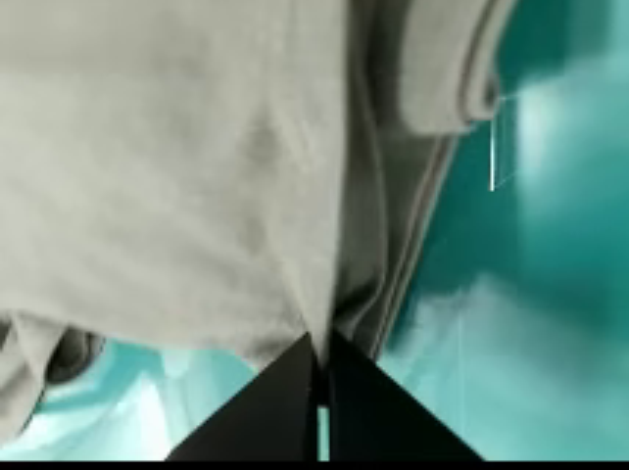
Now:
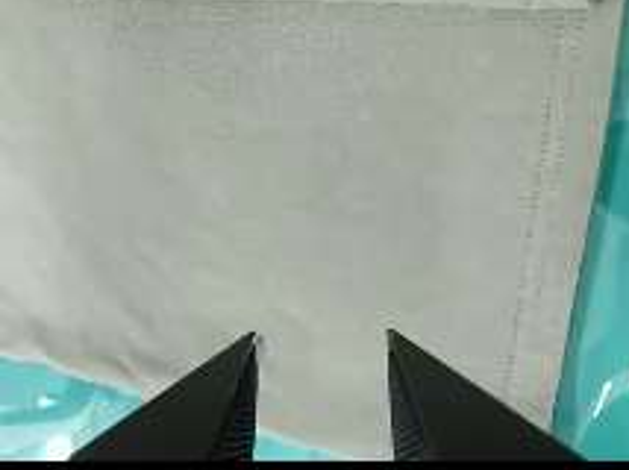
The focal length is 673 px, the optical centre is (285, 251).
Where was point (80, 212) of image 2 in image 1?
out of view
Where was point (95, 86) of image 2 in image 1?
out of view
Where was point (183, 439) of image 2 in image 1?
on the gripper
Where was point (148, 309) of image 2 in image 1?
[68, 292]
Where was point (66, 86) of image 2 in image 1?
out of view
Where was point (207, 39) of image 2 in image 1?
out of view
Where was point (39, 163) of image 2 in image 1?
out of view
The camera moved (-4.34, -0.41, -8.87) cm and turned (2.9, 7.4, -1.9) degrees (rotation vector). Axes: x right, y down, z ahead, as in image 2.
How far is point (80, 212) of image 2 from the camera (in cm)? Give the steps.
Same point in image 1: out of view, so can't triangulate
Estimated depth ≈ 31.2 cm
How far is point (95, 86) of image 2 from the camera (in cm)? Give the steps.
Same point in image 1: out of view, so can't triangulate
Estimated depth ≈ 28.5 cm
